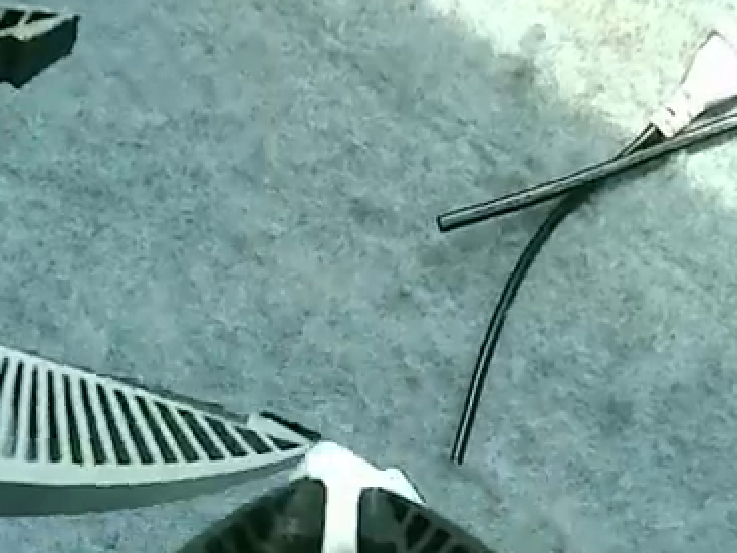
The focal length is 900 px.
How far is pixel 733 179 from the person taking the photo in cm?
29.5

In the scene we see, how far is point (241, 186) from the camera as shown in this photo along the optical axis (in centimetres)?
30.3

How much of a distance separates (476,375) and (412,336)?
2.4 centimetres

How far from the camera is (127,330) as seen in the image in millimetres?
297

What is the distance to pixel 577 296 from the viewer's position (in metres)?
0.291

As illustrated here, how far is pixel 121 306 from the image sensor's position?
11.74 inches

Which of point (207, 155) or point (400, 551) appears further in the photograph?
point (207, 155)

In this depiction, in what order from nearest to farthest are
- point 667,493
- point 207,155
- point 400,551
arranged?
point 400,551 < point 667,493 < point 207,155

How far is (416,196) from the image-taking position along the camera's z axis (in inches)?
11.79

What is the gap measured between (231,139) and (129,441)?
169mm

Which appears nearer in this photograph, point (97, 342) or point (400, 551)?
point (400, 551)

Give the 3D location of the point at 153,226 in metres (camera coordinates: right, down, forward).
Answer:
(-0.070, -0.016, 0.303)

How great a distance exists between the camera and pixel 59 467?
144 mm

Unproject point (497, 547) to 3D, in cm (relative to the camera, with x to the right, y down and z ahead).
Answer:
(4.1, 8.6, 28.1)

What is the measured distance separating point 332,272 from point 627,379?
0.101 m

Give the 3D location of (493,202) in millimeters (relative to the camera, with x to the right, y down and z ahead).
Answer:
(39, -23, 283)

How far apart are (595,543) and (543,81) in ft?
0.496

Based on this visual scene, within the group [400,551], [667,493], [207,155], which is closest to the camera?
[400,551]

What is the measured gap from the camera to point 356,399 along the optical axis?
29.0 cm

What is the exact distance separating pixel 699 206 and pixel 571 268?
47 millimetres

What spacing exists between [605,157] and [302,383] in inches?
4.87

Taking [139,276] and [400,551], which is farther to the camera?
[139,276]

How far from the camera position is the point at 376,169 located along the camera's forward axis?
11.87 inches
